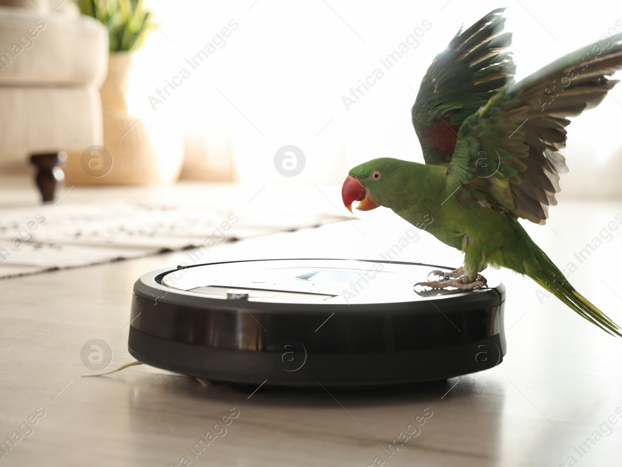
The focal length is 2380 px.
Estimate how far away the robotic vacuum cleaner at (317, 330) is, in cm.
205.7
